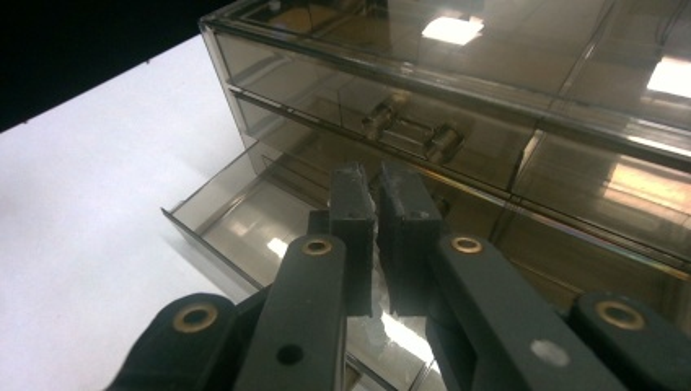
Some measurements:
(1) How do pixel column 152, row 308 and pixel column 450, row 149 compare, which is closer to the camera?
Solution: Pixel column 450, row 149
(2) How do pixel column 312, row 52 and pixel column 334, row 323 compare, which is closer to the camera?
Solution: Pixel column 334, row 323
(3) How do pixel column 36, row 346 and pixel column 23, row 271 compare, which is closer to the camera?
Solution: Pixel column 36, row 346
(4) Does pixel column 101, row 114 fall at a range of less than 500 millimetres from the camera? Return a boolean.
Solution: True
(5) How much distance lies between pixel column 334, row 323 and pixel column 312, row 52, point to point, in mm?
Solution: About 112 millimetres
